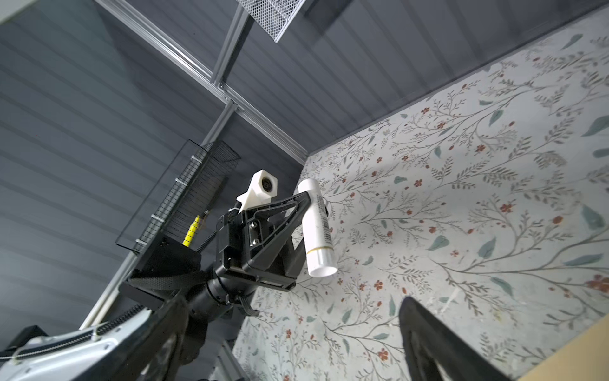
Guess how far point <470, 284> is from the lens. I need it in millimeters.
282 millimetres
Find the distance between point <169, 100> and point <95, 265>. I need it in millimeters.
518 millimetres
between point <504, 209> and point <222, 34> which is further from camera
point <222, 34>
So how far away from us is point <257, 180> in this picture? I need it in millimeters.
287 millimetres
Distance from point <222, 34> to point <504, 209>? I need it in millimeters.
771 millimetres
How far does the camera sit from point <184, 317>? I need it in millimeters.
93 millimetres
